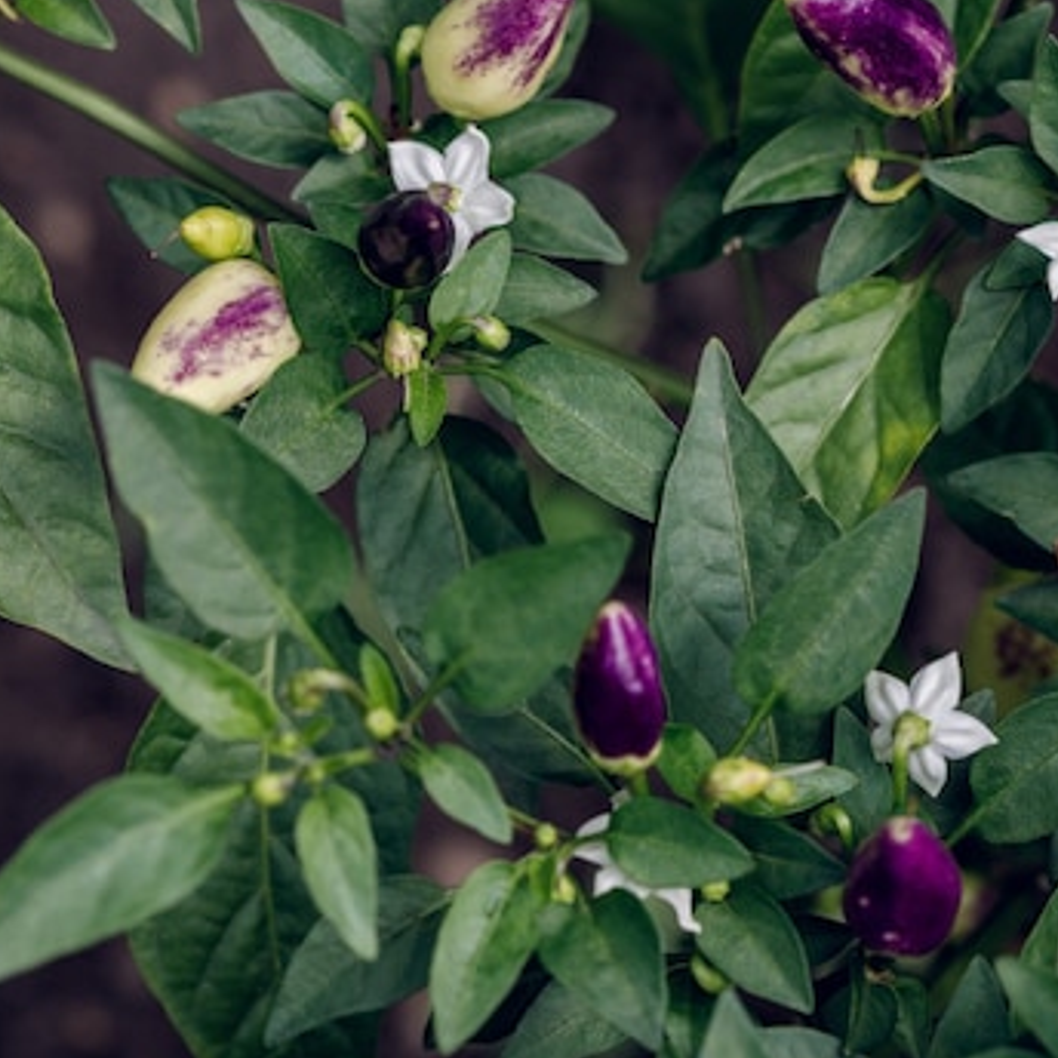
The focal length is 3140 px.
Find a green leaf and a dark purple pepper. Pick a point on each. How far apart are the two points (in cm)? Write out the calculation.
Green leaf: pixel (724, 548), depth: about 45.9 cm
Dark purple pepper: pixel (875, 38), depth: about 46.4 cm
Gap in the image plane: about 7.8 cm
Depth gap = 46.4 - 45.9 = 0.5 cm
Total distance = sqrt(gap in the image plane^2 + depth gap^2) = sqrt(7.8^2 + 0.5^2) = 7.8 cm
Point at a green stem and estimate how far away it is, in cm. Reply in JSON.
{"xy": [130, 130], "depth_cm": 51.4}
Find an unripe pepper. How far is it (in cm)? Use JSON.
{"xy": [505, 26], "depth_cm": 45.8}
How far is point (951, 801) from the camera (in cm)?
46.6
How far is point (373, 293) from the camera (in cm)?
46.3
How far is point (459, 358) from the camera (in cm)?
47.2
